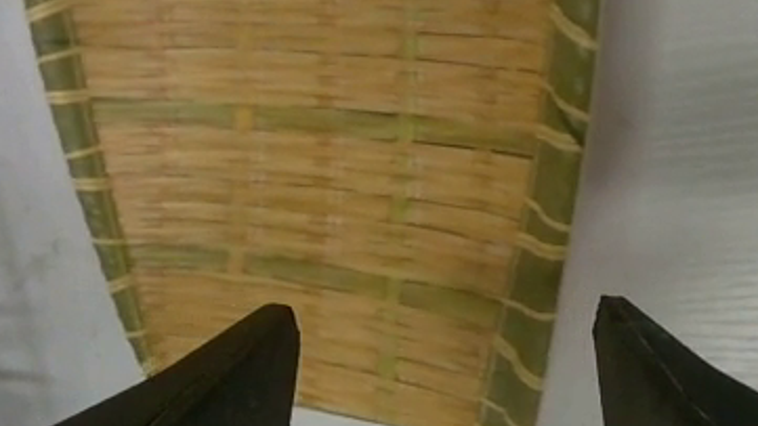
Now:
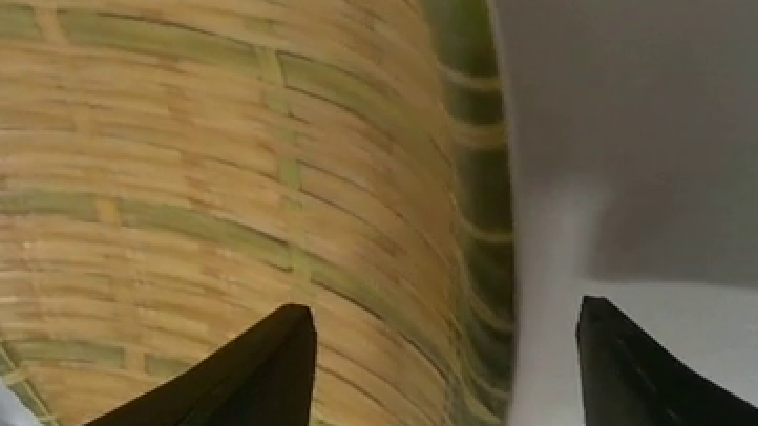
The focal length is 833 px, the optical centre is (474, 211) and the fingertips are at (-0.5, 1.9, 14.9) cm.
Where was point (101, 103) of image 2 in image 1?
[263, 21]
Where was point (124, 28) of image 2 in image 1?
out of view
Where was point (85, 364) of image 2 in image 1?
[188, 270]
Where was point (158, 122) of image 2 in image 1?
[305, 30]
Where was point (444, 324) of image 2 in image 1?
[531, 136]
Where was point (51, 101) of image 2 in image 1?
[222, 23]
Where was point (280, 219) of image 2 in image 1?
[393, 93]
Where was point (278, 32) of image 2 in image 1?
out of view
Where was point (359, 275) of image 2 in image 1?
[459, 117]
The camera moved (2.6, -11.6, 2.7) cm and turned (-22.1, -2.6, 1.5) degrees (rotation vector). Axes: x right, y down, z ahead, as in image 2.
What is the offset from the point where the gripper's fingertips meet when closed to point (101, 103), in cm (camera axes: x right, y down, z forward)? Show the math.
In image 1: (263, 21)
Lens distortion: small
Without the rotation = (263, 21) rotated by (22.1, 2.6, -1.5) degrees = (258, -359)
Disparity in y = -359 − 103 = -462 px
Pixels from centre = -359 − 211 = -570 px
Depth = (focal length × move down − pixels from centre × move ahead) / disparity = (833 × (-11.6) − (-570) × 2.7) / (-462) = (-9662.8 − (-1539)) / (-462) = -8123.8 / (-462) = 17.6 cm
Right of the camera = (x − centre x) × depth / focal length = (101 − 474) × 17.6 / 833 = -7.9 cm
Down from the camera = (y − centre y) × depth / focal length = (103 − 211) × 17.6 / 833 = -2.3 cm
From the fingertips = (right, down, depth) − fingertips = (-7.9, -2.3, 17.6) − (-0.5, 1.9, 14.9) = (-7.4, -4.2, 2.7) cm
Would closing now pinch that exact spot? no
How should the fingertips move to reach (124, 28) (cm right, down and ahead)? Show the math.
In image 1: out of view, so can't triangulate
Depth ≈ 15.9 cm
Right of the camera = (x − centre x) × depth / focal length = (124 − 474) × 15.9 / 833 = -6.7 cm
Down from the camera = (y − centre y) × depth / focal length = (28 − 211) × 15.9 / 833 = -3.5 cm
From the fingertips = (right, down, depth) − fingertips = (-6.7, -3.5, 15.9) − (-0.5, 1.9, 14.9) = (-6.2, -5.4, 1.0) cm
Would closing now pinch that exact spot? no
